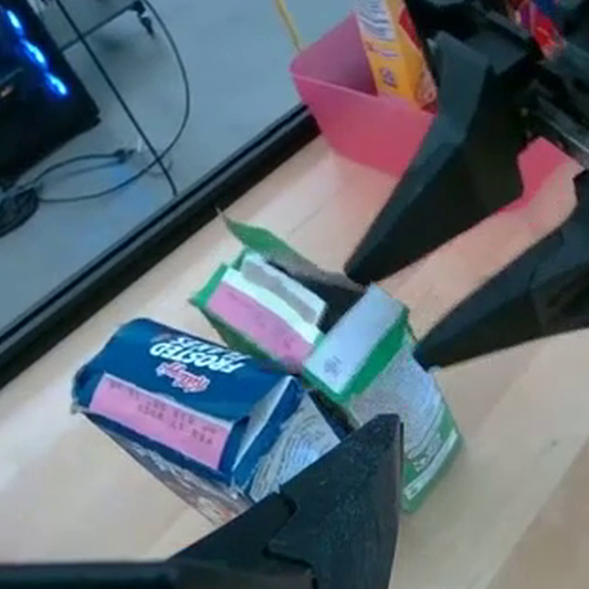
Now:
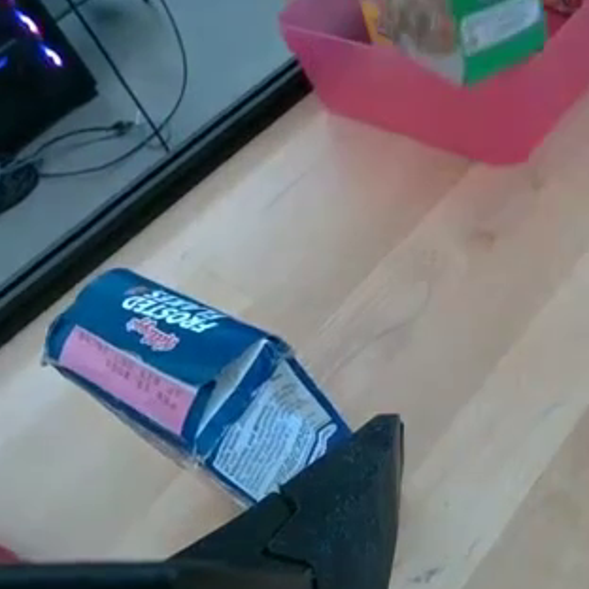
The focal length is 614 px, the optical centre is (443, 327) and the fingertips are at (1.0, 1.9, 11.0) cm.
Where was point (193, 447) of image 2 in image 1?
[231, 479]
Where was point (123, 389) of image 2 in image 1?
[156, 430]
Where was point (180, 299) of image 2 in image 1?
[205, 343]
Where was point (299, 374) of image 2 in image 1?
[319, 406]
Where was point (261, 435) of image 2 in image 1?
[287, 465]
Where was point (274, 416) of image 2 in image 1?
[297, 447]
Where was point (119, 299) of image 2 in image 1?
[147, 346]
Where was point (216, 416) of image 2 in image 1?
[250, 449]
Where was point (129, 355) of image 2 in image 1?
[162, 398]
